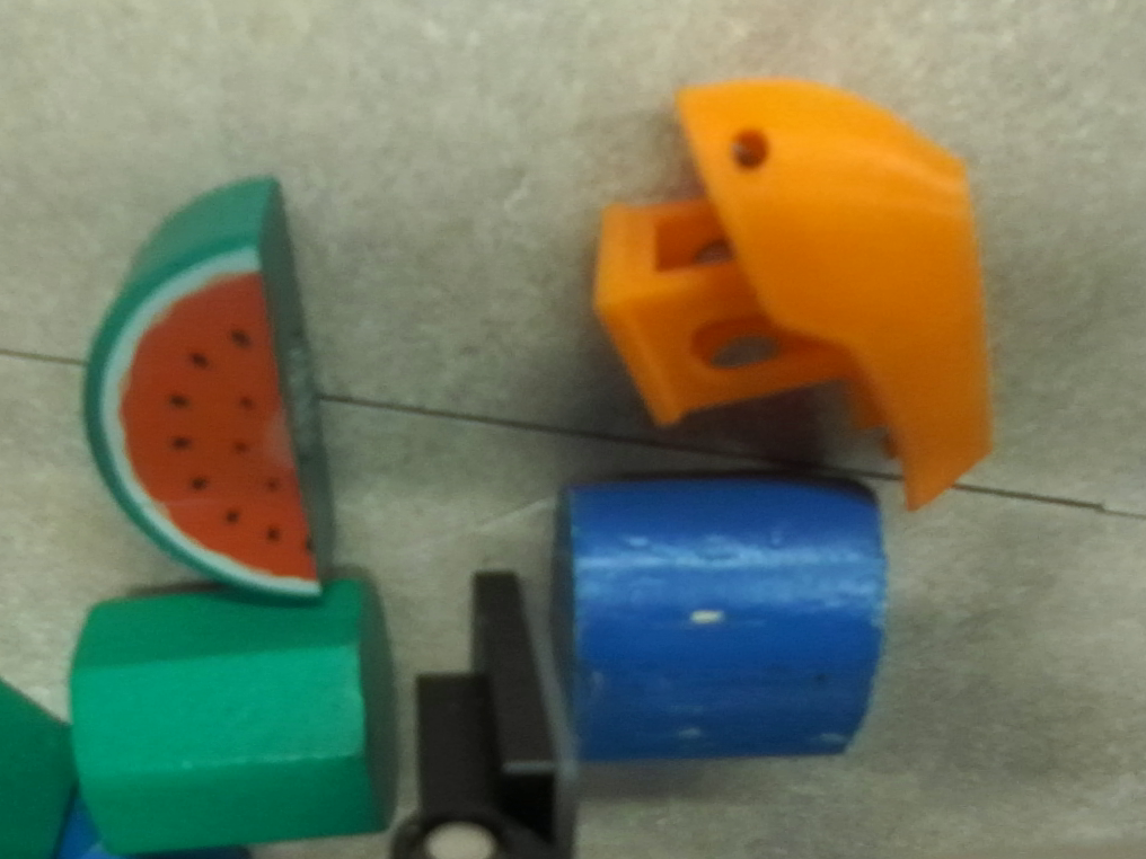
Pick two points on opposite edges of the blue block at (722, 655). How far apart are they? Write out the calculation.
Actual size ≈ 3.9 cm
Endpoints: (718, 478), (725, 755)
Size in the image = sqrt((725 - 718)^2 + (755 - 478)^2) = 277 px
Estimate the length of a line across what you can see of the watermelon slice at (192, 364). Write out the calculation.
Actual size ≈ 4.6 cm
Endpoints: (170, 219), (226, 582)
Size in the image = sqrt((226 - 170)^2 + (582 - 219)^2) = 367 px
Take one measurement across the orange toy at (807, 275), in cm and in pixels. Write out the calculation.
Actual size ≈ 4.5 cm
Endpoints: (607, 209), (984, 335)
Size in the image = sqrt((984 - 607)^2 + (335 - 209)^2) = 397 px
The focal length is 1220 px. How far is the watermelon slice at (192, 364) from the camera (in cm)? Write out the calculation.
Depth = focal length * actual size / size in the image = 1220 * 4.6 / 367 = 15.3 cm
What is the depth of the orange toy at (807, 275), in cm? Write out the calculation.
Depth = focal length * actual size / size in the image = 1220 * 4.5 / 397 = 13.8 cm
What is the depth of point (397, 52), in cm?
13.9
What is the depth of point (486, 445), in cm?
17.4
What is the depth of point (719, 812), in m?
0.226
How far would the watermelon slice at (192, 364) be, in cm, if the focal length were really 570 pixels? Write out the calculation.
Depth = focal length * actual size / size in the image = 570 * 4.6 / 367 = 7.1 cm
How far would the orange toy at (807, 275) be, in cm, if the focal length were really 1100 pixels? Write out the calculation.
Depth = focal length * actual size / size in the image = 1100 * 4.5 / 397 = 12.5 cm
